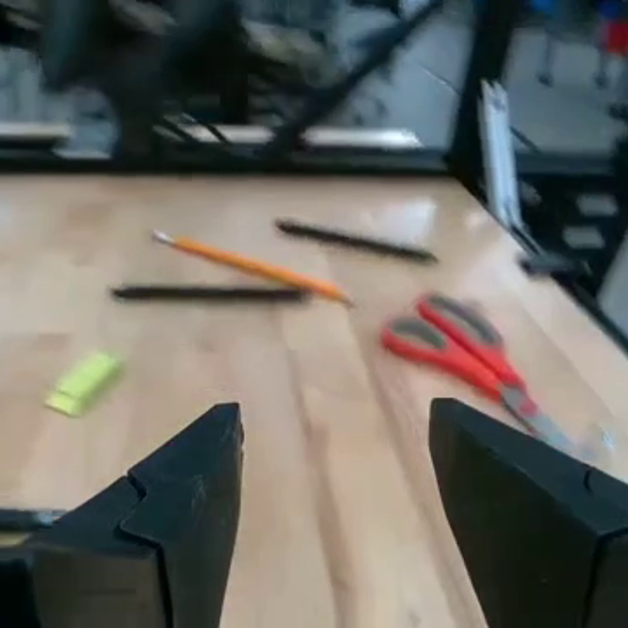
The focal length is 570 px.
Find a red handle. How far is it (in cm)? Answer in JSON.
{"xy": [412, 339], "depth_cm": 38.6}
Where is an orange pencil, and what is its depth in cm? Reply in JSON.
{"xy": [253, 267], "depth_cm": 44.9}
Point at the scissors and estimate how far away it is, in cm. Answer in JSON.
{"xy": [447, 339], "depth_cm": 37.6}
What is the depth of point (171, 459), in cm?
8.0
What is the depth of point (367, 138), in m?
0.716
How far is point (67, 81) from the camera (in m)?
0.246
